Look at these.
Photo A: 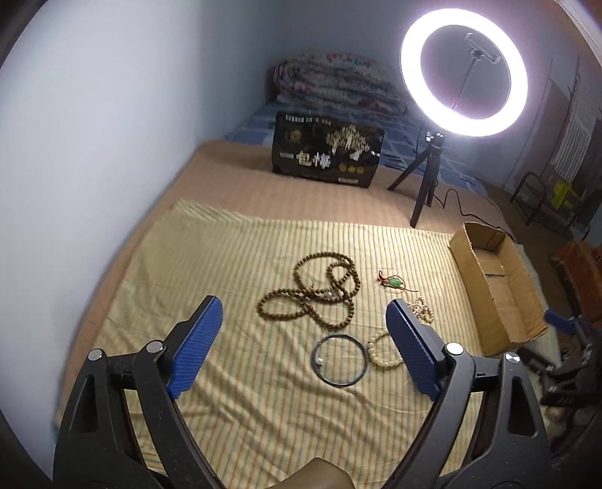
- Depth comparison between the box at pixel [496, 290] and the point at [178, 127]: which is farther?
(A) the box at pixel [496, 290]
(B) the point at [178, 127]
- (B) the point at [178, 127]
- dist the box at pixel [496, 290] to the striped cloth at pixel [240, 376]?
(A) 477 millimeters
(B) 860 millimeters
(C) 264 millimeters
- (A) 477 millimeters
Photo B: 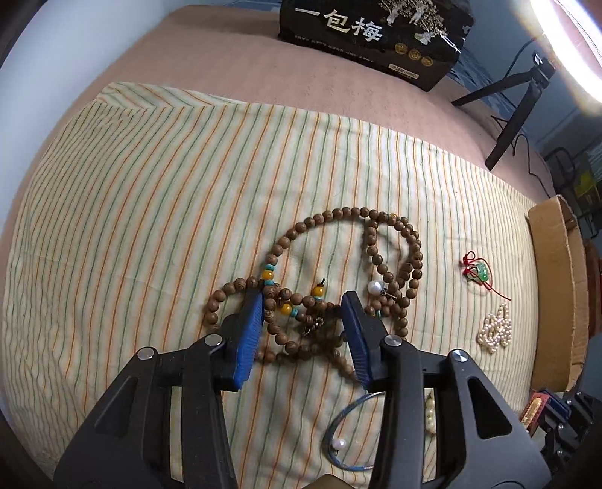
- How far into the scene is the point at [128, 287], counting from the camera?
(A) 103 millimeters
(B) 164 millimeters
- (A) 103 millimeters
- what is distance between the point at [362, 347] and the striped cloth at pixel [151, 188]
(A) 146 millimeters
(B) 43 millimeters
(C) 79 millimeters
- (A) 146 millimeters
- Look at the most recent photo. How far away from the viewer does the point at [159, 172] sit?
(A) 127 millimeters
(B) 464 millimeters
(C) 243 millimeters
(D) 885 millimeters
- (A) 127 millimeters
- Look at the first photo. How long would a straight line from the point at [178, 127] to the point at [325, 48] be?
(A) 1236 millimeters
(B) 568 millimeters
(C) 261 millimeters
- (A) 1236 millimeters
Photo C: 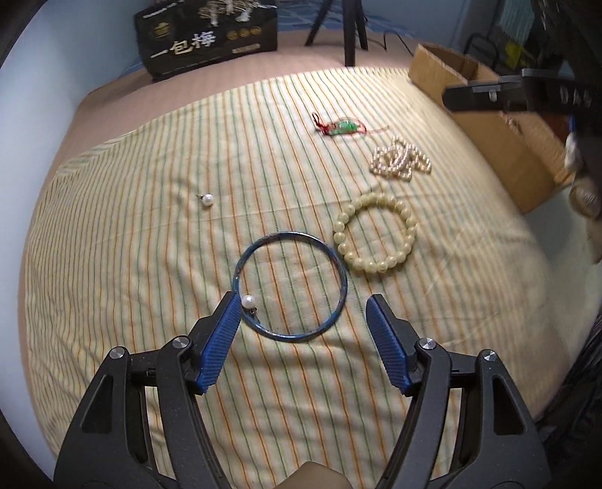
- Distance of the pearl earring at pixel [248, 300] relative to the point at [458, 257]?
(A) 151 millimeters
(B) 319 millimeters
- (A) 151 millimeters
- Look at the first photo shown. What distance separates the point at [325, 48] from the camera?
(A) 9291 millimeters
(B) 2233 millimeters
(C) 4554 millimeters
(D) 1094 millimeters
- (D) 1094 millimeters
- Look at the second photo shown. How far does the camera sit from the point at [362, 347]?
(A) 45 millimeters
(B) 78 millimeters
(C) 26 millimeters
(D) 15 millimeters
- (B) 78 millimeters
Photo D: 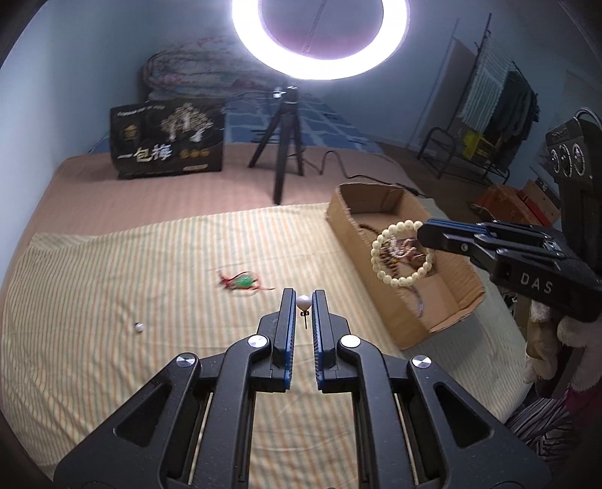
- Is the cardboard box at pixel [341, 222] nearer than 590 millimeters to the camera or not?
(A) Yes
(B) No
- (A) Yes
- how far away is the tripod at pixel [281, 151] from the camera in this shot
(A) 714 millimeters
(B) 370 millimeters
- (B) 370 millimeters
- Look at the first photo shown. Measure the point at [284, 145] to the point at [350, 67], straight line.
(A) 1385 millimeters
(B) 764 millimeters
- (B) 764 millimeters
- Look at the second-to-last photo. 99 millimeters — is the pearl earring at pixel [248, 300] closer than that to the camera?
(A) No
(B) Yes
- (A) No
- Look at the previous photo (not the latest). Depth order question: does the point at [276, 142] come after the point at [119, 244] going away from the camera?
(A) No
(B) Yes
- (B) Yes
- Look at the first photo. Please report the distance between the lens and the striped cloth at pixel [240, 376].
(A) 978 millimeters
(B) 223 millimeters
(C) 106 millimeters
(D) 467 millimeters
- (B) 223 millimeters
